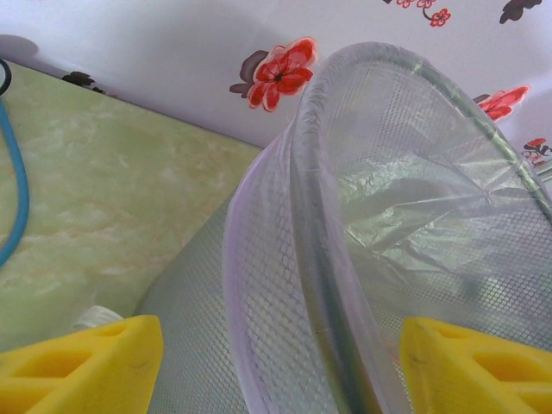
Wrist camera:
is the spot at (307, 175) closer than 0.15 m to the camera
Yes
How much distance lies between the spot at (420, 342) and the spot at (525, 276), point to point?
0.227 m
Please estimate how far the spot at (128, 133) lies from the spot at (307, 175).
0.354 m
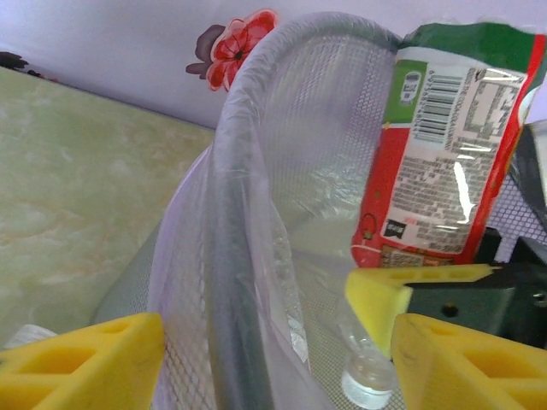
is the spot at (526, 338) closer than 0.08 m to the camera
No
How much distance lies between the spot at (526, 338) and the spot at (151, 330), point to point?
0.137 m
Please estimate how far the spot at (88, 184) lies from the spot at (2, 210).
0.072 m
